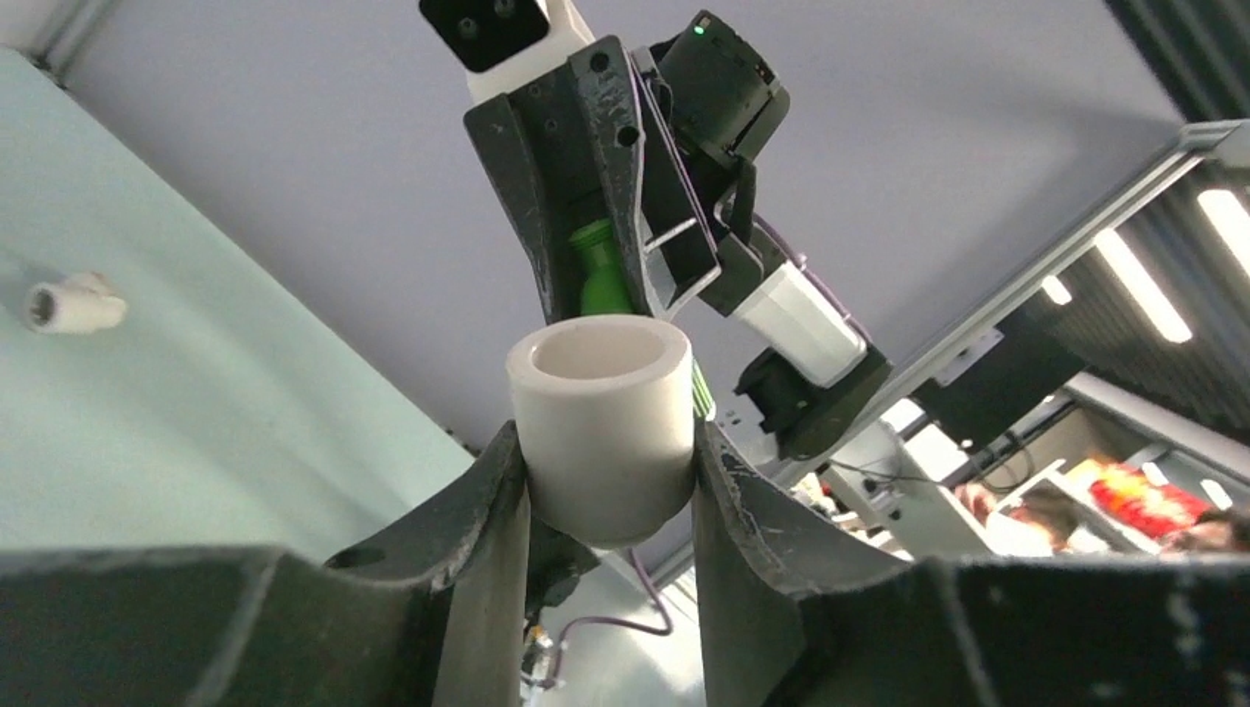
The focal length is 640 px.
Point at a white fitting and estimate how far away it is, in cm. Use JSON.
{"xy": [622, 460], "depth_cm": 10.6}
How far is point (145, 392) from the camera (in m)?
0.505
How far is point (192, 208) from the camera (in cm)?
73.9
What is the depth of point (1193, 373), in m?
3.914
